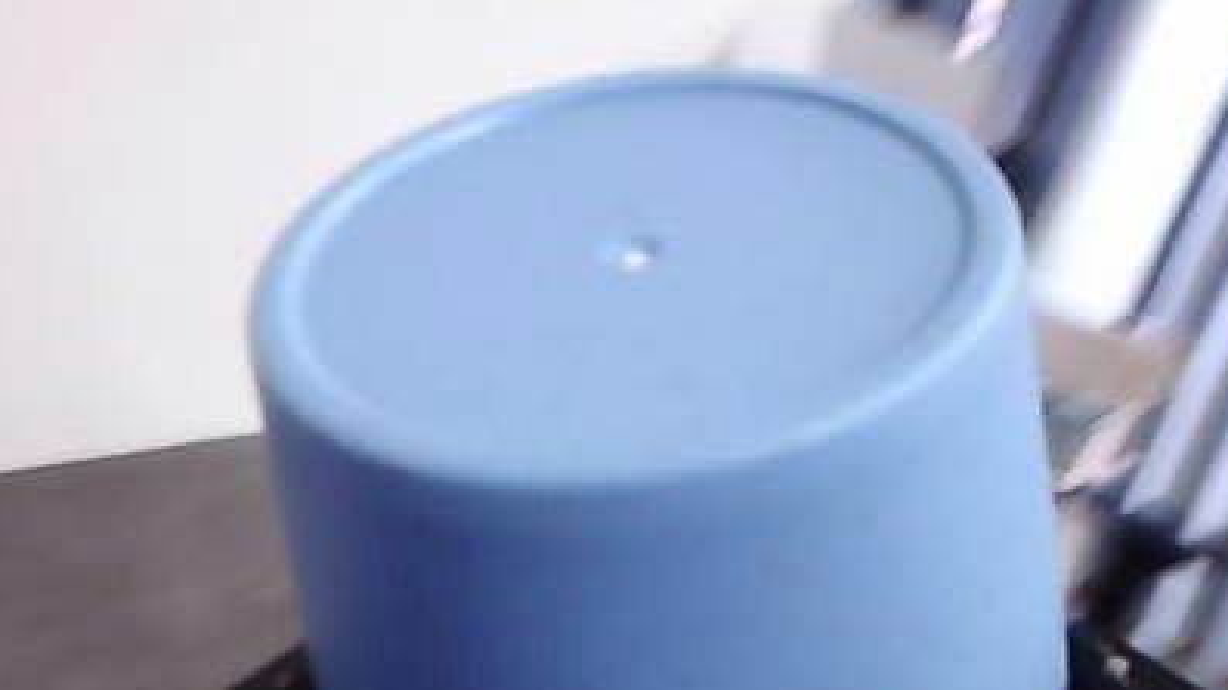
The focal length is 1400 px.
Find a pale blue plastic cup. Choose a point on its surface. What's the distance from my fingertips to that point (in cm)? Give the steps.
Where the fingertips would meet: at (702, 676), depth ≈ 13.3 cm
Pale blue plastic cup: at (654, 425), depth ≈ 8.4 cm
Ahead = object depth − fingertip depth = 8.4 − 13.3 = -4.9 cm
Right of the fingertips ≈ -0.3 cm
Down from the fingertips ≈ -2.5 cm
Straight-line distance = √(ahead² + right² + down²) = √((-4.9)² + (-0.3)² + (-2.5)²) = 5.5 cm
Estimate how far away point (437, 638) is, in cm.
8.9
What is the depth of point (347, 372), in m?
0.091
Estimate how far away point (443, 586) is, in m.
0.087
